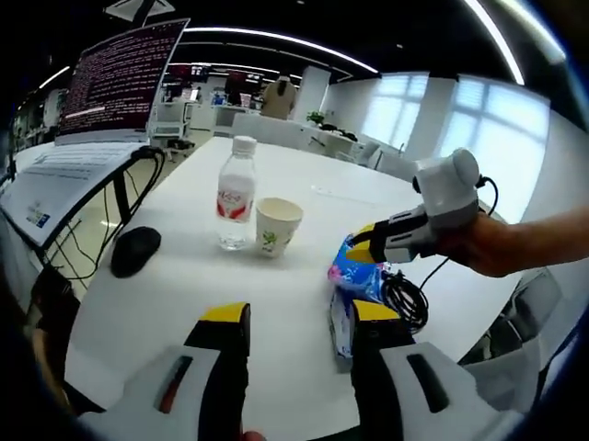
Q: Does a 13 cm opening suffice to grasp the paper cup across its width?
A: Yep.
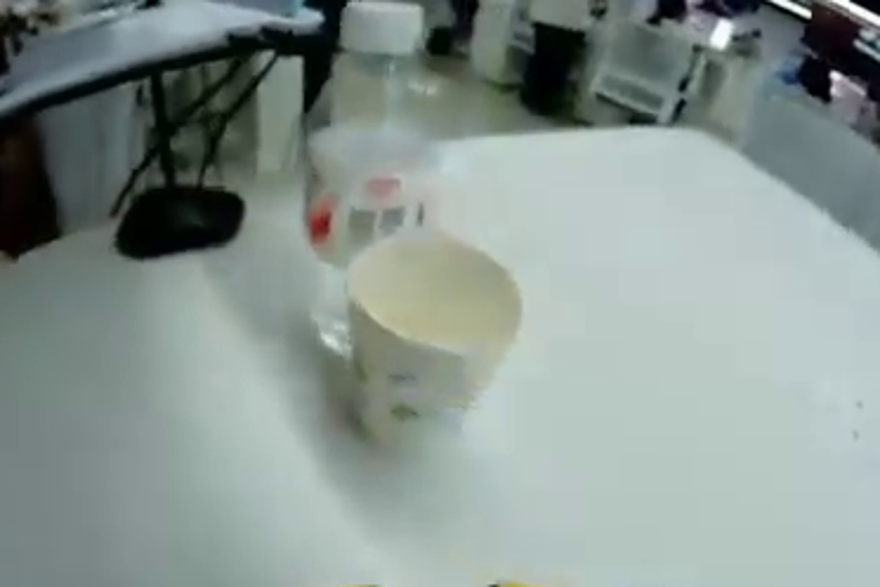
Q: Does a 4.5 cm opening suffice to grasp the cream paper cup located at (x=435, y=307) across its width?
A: Nope.
